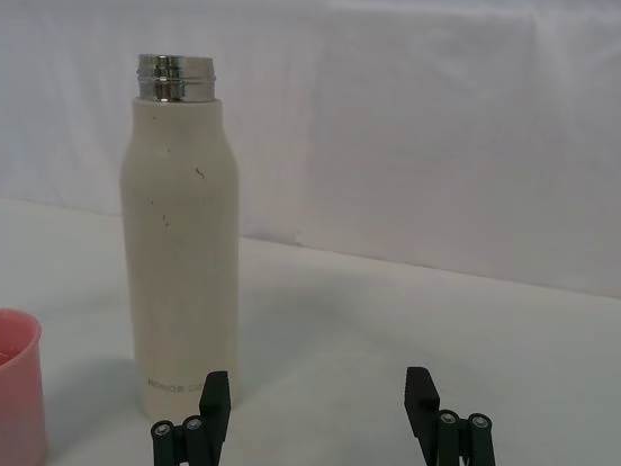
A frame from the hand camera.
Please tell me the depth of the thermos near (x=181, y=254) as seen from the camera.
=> 9.9 inches
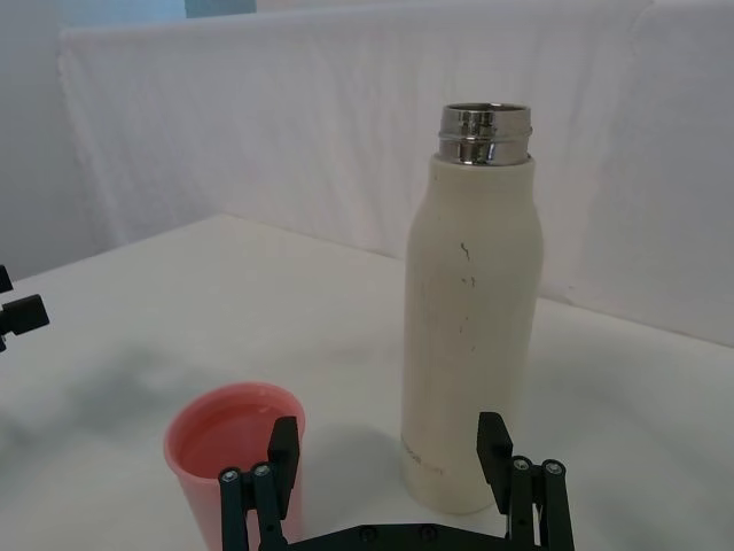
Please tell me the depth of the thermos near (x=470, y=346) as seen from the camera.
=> 8.1 inches
